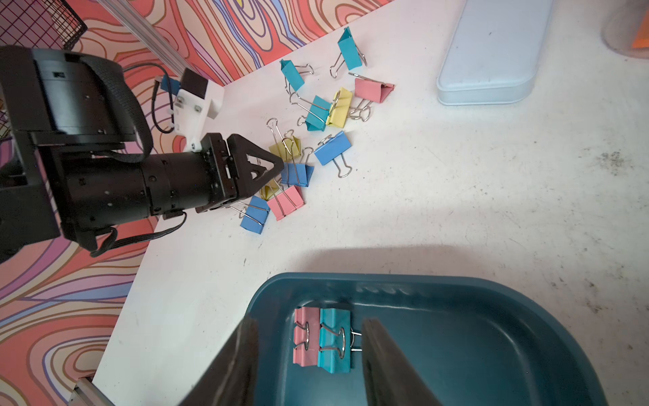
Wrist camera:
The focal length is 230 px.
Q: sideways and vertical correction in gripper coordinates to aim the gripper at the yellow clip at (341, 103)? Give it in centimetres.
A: Move 4.0 centimetres to the right and 5.9 centimetres up.
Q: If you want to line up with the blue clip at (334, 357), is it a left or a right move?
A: For the blue clip at (334, 357), it's right.
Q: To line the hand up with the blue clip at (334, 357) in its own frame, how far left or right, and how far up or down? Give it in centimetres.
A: The alignment correction needed for the blue clip at (334, 357) in gripper coordinates is 1.9 centimetres to the right and 13.0 centimetres down.
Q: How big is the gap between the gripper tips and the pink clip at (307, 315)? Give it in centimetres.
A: Distance is 16.0 centimetres.
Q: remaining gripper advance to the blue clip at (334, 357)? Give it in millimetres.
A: About 69 millimetres along the axis.
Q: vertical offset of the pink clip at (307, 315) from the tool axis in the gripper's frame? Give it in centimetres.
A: The up/down move of the end effector in its own frame that lines it up with the pink clip at (307, 315) is 12.0 centimetres down.
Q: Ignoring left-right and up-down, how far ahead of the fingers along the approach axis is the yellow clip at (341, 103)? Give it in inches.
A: Roughly 12.5 inches ahead of the tips.
